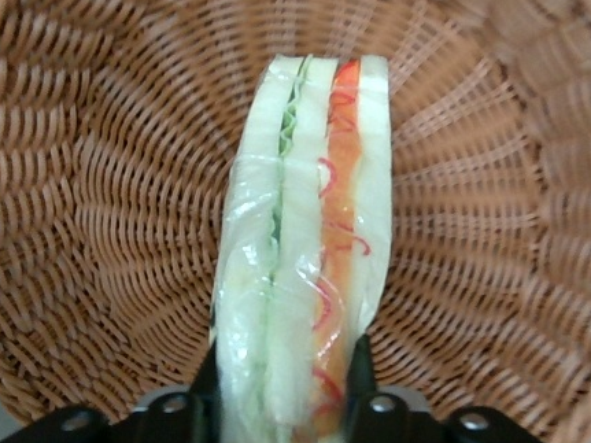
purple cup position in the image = Purple cup not found.
sandwich position in the image = (310, 211)
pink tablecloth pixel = Can't see any pink tablecloth.
